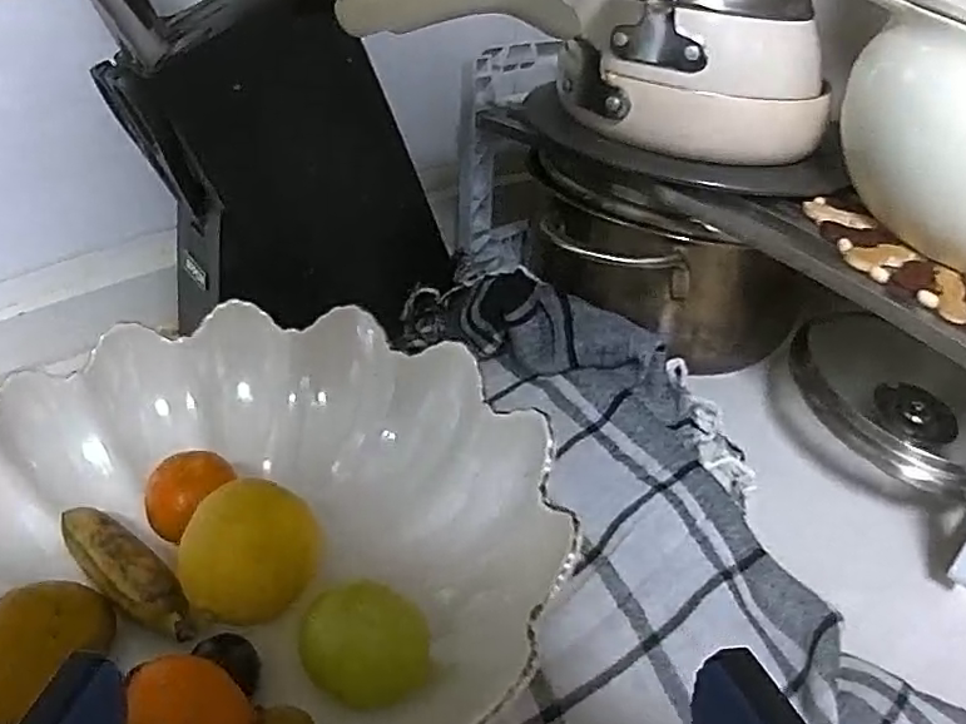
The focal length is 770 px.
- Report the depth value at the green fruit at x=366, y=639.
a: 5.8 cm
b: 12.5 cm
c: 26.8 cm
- c
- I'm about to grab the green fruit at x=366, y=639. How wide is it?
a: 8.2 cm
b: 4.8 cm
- b
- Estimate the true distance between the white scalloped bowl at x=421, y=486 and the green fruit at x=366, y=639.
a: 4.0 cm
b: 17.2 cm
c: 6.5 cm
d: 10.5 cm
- d
